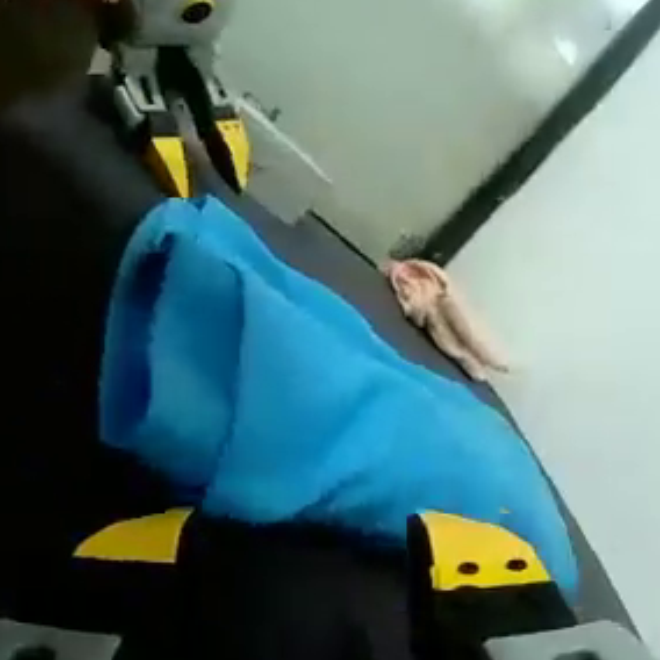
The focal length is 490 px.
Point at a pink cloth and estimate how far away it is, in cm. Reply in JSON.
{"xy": [452, 314], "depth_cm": 60.0}
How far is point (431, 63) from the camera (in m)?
0.831
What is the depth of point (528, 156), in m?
0.926
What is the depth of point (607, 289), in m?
0.656
